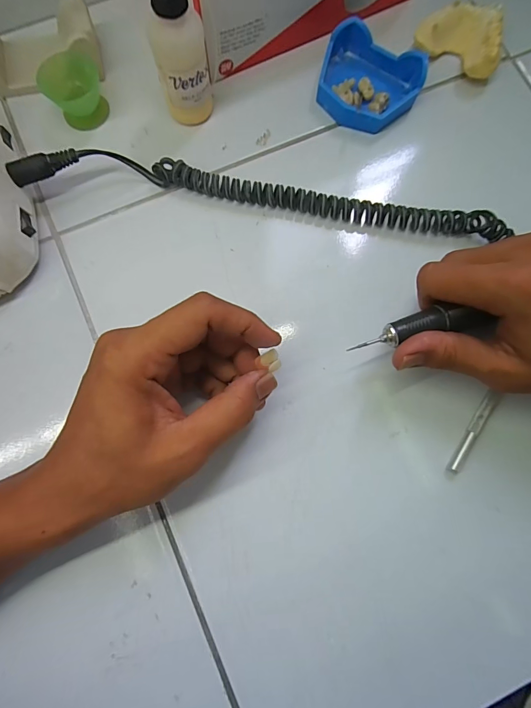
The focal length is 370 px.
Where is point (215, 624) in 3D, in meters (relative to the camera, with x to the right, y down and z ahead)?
(-0.031, 0.169, 0.230)

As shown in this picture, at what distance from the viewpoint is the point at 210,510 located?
0.240 meters

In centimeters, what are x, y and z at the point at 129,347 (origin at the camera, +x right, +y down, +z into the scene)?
(-6.6, -0.3, 17.8)

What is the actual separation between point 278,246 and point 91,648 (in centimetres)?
29.1

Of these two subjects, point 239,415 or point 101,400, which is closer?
point 101,400

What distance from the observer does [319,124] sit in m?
0.298

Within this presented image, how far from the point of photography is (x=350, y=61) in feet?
1.009

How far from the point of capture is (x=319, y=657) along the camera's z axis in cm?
22.7

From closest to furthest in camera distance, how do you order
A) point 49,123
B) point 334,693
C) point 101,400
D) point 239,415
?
point 101,400, point 239,415, point 334,693, point 49,123

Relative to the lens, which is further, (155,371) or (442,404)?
(442,404)

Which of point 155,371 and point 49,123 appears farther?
point 49,123

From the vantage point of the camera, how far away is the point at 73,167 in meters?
0.265

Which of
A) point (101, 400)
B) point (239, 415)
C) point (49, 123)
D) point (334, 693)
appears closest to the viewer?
point (101, 400)

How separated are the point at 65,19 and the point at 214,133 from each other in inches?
5.72

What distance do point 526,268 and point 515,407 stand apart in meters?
0.109

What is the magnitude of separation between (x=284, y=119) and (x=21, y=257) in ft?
0.741

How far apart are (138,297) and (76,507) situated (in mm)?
146

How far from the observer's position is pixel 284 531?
0.238m

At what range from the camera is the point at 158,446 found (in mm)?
183

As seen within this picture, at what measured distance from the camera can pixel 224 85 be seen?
0.987 feet

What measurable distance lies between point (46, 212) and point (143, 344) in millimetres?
181

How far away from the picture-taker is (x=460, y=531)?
0.785ft

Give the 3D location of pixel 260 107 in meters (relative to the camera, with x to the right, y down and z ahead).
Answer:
(-0.004, -0.201, 0.300)
